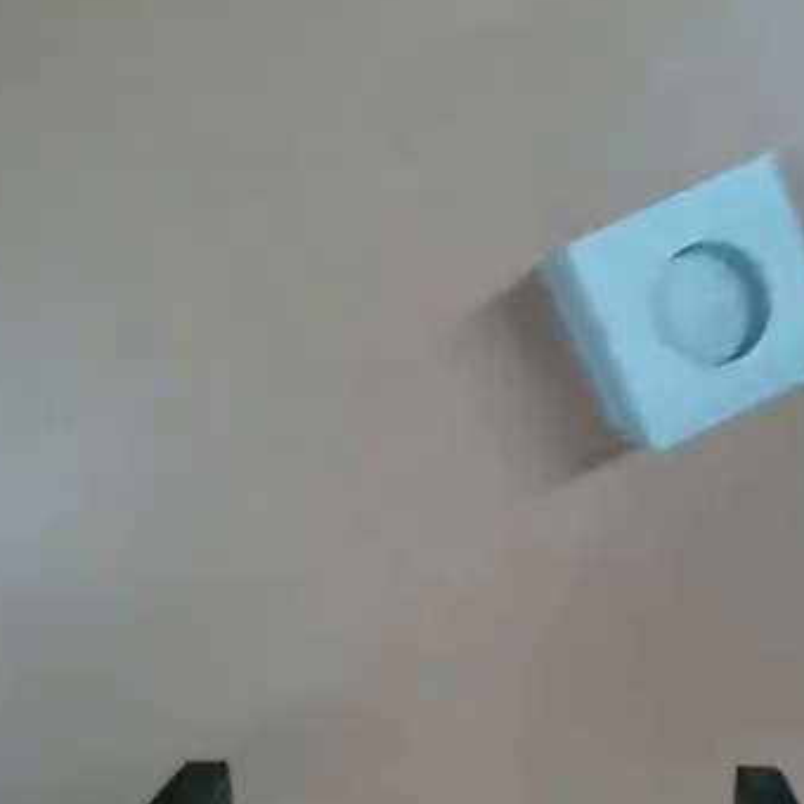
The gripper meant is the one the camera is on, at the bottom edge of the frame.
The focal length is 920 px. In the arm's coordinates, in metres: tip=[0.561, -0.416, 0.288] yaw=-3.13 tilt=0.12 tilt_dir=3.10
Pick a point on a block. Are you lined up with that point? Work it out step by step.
Block: pixel (691, 306)
Going straight down, the gripper lands at: (457, 513)
Offset right in the image ≈ 0.093 m
Offset up in the image ≈ 0.093 m
Image right, in the arm's axes = (cos(yaw), sin(yaw)) = (cos(-3.13), sin(-3.13)) = (-1.000, -0.012)
Image up, in the arm's axes = (-sin(yaw), cos(yaw)) = (0.012, -1.000)
Move = offset right × image right + offset up × image up = 0.093 × (-1.000, -0.012) + 0.093 × (0.012, -1.000) = (-0.092, -0.094) m
New position = tip + move = (0.561, -0.416) + (-0.092, -0.094) = (0.469, -0.510) m
Length of the move = √((-0.092)² + (-0.094)²) = 0.132 m
Lined up (within 0.02 m)? 0.132 ≥ 0.02, so no
